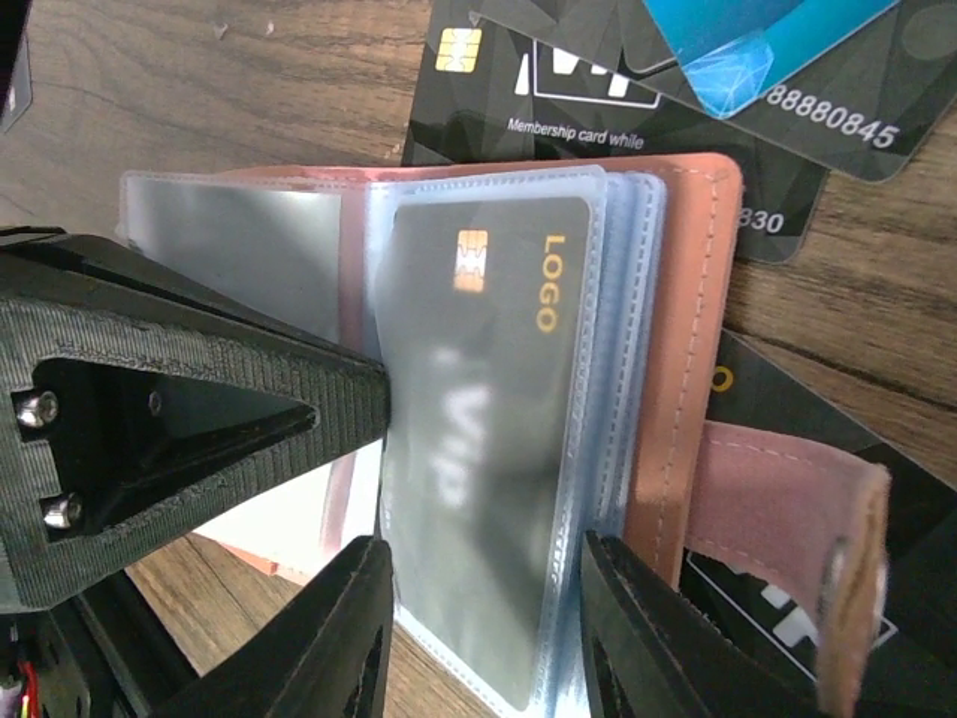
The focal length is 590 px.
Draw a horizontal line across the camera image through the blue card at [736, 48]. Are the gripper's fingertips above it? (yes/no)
No.
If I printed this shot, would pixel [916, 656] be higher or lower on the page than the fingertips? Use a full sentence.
In the shot, pixel [916, 656] appears lower than the fingertips.
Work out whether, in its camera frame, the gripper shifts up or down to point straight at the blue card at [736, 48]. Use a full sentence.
To face the blue card at [736, 48] head-on, the arm should shift in its camera frame up.
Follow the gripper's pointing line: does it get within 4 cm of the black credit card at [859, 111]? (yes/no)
no
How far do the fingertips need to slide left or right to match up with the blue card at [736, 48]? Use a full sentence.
Measured sideways from the fingers, the position of the blue card at [736, 48] is 3.7 cm right.
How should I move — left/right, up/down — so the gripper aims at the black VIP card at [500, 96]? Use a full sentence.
For the TCP to aim directly at the black VIP card at [500, 96], the required in-plane correction is 0.3 cm right and 7.0 cm up.
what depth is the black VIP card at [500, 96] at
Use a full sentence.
From where the picture was taken, the black VIP card at [500, 96] is about 11.5 cm away.
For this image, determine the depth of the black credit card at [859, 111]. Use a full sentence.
The depth of the black credit card at [859, 111] is 7.8 cm.
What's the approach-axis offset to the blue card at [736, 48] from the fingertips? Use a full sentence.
The fingertips would come level with the blue card at [736, 48] after a forward move of 2.6 cm.
